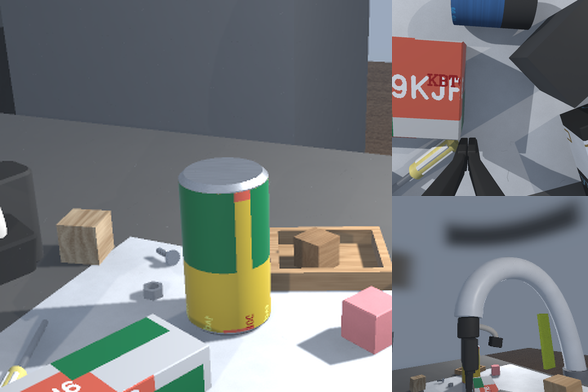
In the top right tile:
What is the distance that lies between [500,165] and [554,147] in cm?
4.9

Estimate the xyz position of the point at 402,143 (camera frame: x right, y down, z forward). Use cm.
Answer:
(-7.3, 3.8, 14.3)

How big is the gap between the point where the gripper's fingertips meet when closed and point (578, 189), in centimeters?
11.1

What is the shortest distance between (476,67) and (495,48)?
0.77 inches

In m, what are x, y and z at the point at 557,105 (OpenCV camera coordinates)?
(0.054, 0.006, 0.144)

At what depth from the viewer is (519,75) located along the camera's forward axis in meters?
0.137

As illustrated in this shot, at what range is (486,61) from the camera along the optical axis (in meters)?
0.133

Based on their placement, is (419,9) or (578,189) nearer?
(419,9)

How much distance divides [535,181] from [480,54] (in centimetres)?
12.0

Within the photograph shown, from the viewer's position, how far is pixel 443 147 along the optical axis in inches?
5.18

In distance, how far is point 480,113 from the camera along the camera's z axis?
142mm

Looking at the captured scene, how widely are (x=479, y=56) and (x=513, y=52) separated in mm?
26

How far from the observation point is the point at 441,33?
127 mm

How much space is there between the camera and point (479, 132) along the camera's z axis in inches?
5.73

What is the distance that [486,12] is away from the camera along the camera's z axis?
10.4 cm

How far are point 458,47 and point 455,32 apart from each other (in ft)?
0.122

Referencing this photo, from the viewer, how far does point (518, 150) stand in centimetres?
15.1

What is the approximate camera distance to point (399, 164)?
0.484 ft

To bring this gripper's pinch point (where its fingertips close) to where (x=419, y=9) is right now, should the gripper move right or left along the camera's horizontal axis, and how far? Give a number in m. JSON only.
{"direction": "left", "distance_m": 0.033}

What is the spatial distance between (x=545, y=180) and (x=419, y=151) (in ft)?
0.368

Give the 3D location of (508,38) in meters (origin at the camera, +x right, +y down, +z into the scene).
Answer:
(0.014, -0.044, 0.131)
